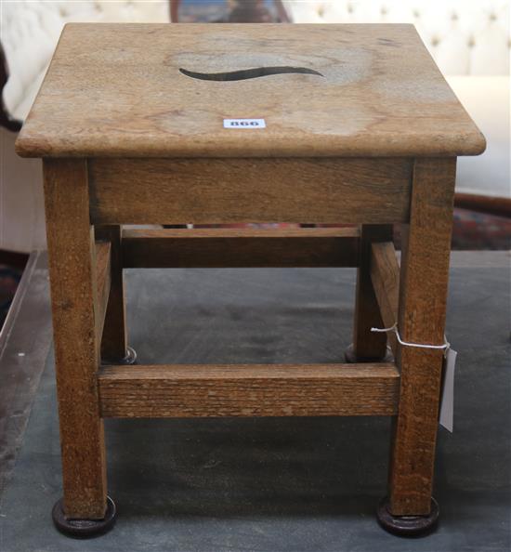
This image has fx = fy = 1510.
Judging from the image, the white paper tag seen at 448,391 is about 0.2 ft long.
Judging from the image, the stool seat top seen at 246,94 is about 1.2 ft long.
To grasp the stool leg seen at 420,361, the gripper must open about 0.1 ft.
